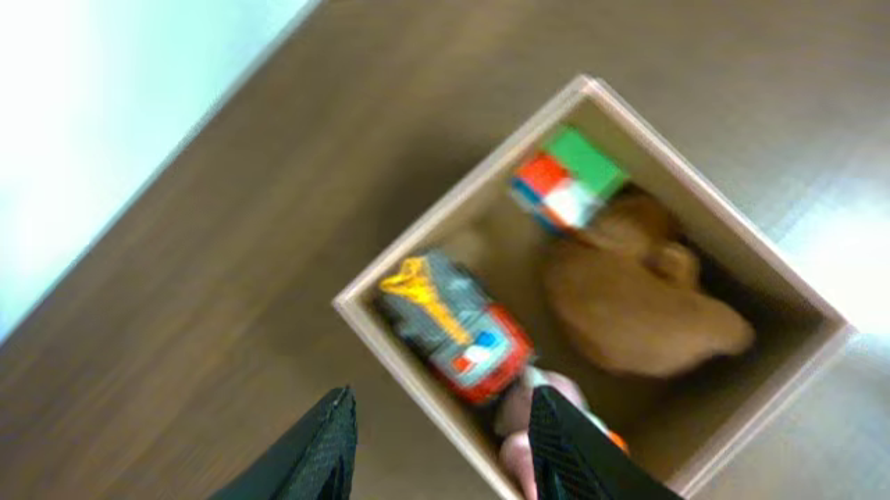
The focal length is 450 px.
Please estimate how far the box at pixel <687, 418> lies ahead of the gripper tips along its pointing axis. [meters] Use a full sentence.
The box at pixel <687, 418> lies ahead of the gripper tips, along the gripper axis, by 0.124 m.
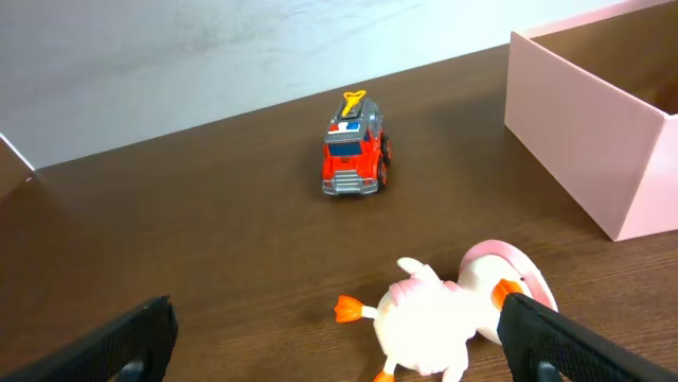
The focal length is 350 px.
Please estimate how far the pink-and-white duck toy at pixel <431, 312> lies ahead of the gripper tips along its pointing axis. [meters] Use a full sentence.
The pink-and-white duck toy at pixel <431, 312> lies ahead of the gripper tips, along the gripper axis, by 0.072 m.
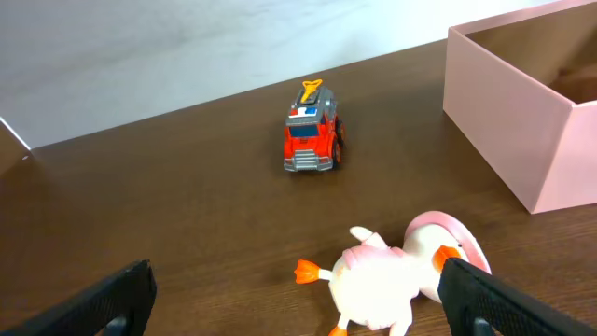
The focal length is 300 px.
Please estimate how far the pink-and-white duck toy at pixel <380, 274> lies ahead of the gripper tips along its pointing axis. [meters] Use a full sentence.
The pink-and-white duck toy at pixel <380, 274> lies ahead of the gripper tips, along the gripper axis, by 0.072 m.
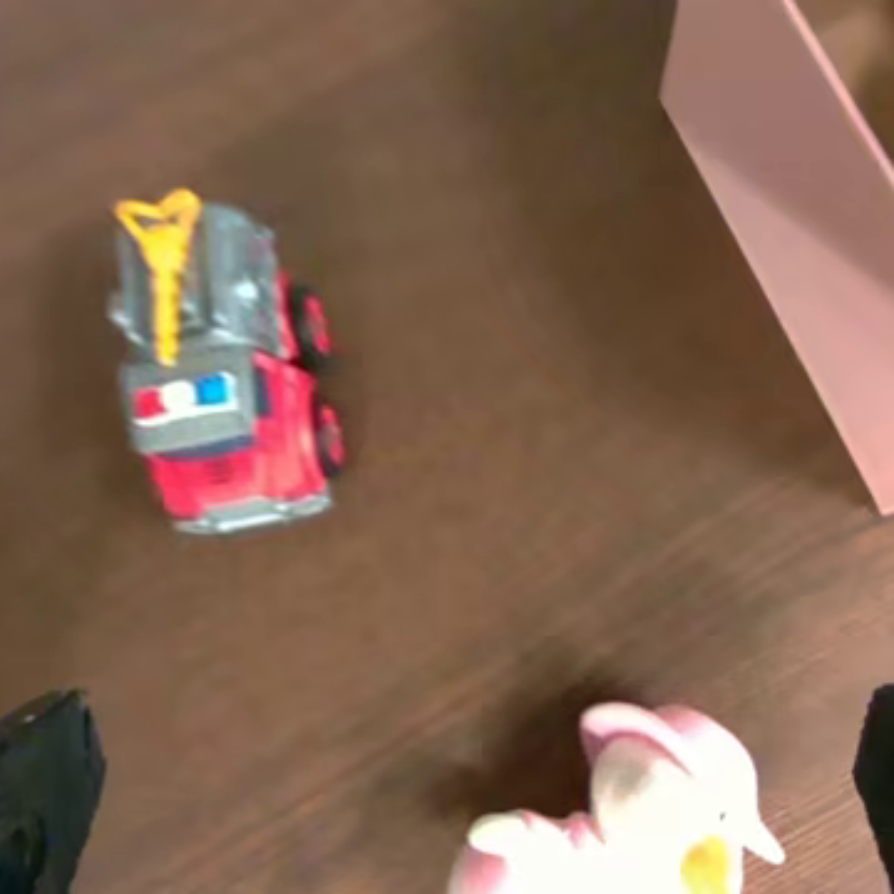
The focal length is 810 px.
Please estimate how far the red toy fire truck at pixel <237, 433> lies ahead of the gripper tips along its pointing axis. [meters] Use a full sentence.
The red toy fire truck at pixel <237, 433> lies ahead of the gripper tips, along the gripper axis, by 0.152 m.
